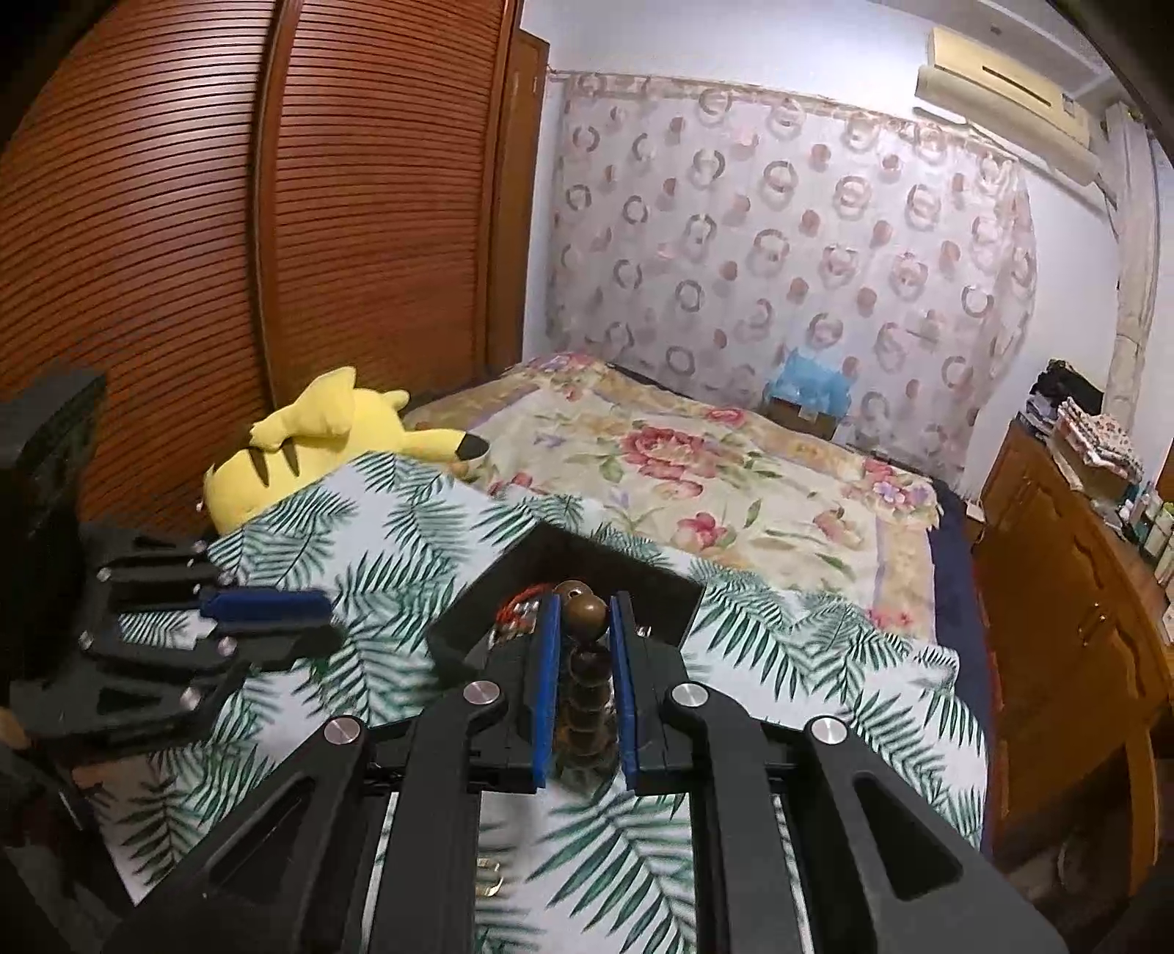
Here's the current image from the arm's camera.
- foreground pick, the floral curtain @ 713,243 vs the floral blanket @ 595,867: the floral blanket
